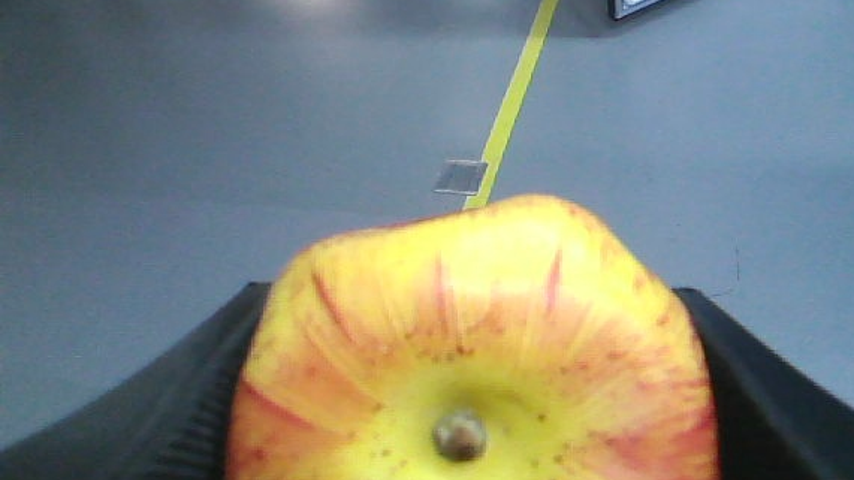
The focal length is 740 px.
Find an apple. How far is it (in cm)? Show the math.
Pixel: (473, 373)
Edges: (244, 366), (705, 366)
Span in the image = 705 - 244 = 461 px
Real span ≈ 5.9 cm
Distance = focal length × real span / span in the image = 740 × 5.9 / 461 = 9.5 cm
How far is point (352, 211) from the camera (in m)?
1.814
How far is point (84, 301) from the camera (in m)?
1.753
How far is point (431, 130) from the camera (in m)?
1.992
